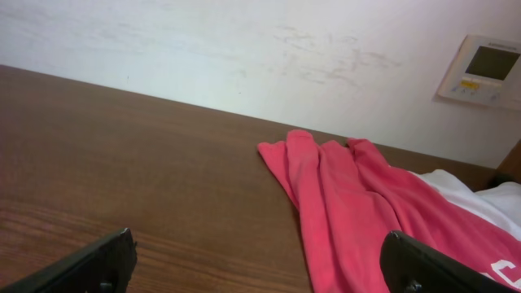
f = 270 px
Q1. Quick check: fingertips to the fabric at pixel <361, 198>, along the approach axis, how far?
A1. 24.6 cm

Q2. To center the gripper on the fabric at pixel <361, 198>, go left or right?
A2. right

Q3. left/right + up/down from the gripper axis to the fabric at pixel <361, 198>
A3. 14.8 cm to the right; 15.8 cm down

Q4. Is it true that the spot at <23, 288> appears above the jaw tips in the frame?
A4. no

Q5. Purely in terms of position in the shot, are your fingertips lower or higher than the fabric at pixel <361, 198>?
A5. lower

